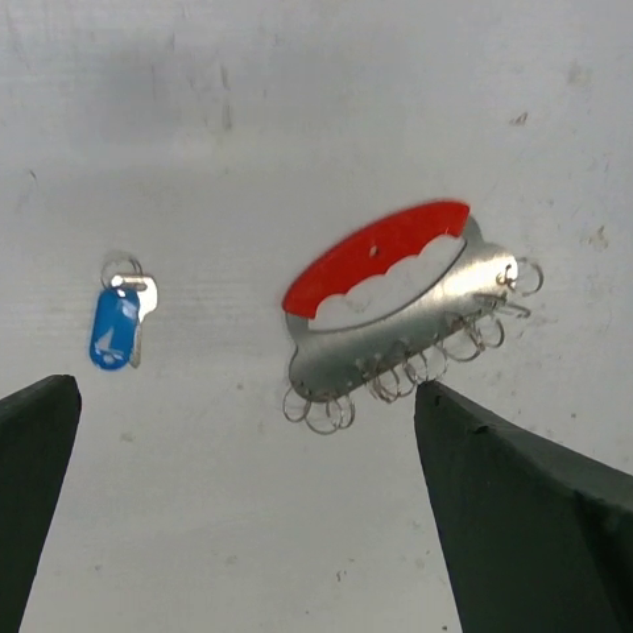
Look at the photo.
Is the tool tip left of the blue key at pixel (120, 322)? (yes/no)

no

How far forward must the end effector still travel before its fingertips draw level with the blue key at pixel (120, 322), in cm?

approximately 11.0 centimeters

